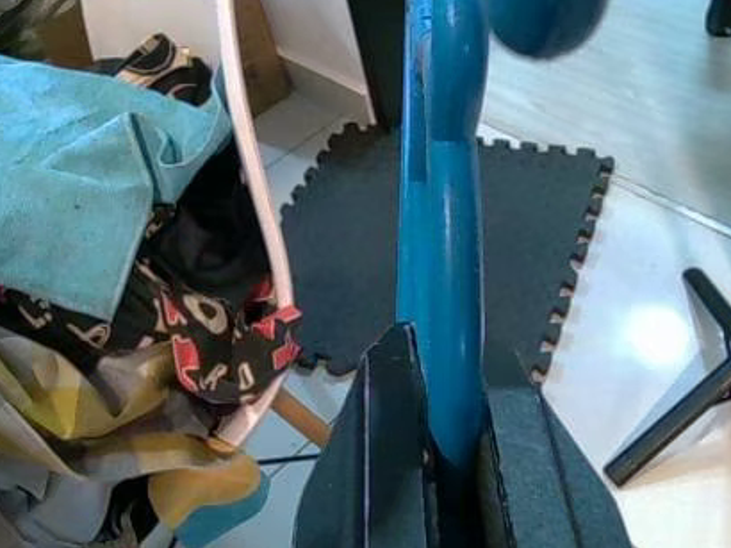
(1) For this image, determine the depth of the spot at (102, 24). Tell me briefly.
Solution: The camera is 66.3cm from the spot at (102, 24).
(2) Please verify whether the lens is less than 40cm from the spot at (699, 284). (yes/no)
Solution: no
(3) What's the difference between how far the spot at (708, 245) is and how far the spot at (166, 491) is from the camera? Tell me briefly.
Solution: 55.3cm, approximately.
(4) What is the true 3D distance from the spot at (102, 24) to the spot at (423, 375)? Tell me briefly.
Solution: About 67.7cm.
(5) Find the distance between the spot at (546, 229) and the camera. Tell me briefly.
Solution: It's 116.5cm away.
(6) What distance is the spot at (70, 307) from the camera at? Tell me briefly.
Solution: Somewhere near 47.4cm.
